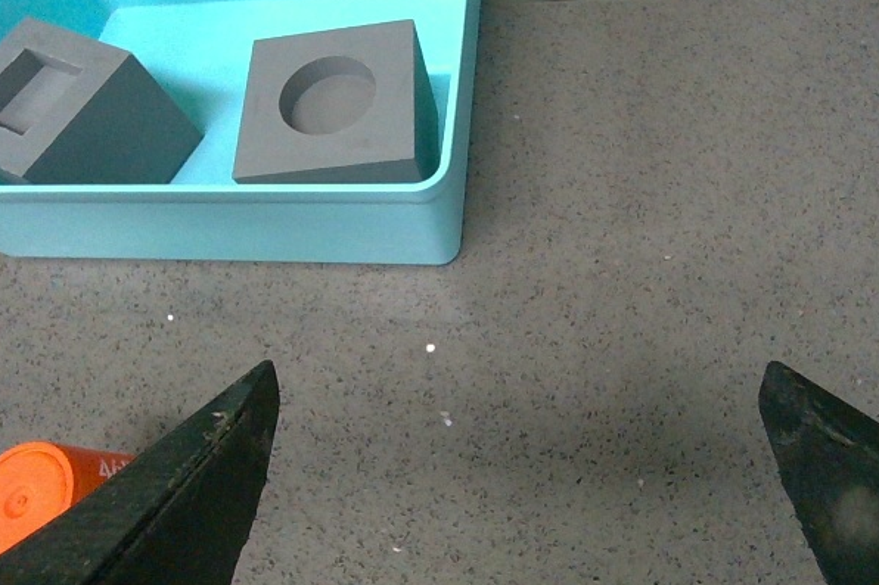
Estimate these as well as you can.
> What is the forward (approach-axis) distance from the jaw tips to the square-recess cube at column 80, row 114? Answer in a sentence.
The square-recess cube at column 80, row 114 is 23 cm ahead.
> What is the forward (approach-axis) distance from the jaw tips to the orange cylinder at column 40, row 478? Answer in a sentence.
The orange cylinder at column 40, row 478 is 8 cm ahead.
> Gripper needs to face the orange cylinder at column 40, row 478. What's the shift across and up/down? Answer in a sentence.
Move 17 cm to the left and 13 cm down.
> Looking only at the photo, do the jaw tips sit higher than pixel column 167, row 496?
Yes.
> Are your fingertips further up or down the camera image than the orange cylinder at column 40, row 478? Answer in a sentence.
In the camera image, the fingertips appear further up.
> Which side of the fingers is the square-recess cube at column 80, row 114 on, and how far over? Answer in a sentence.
It comes to 21 cm to the left.
